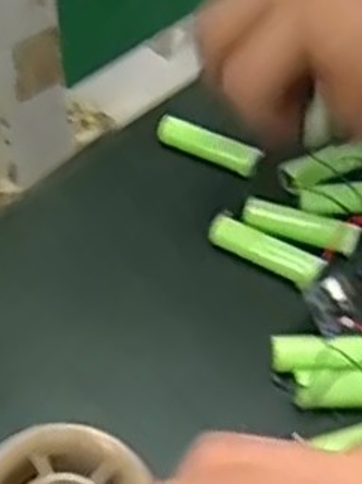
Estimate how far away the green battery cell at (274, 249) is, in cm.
39.7
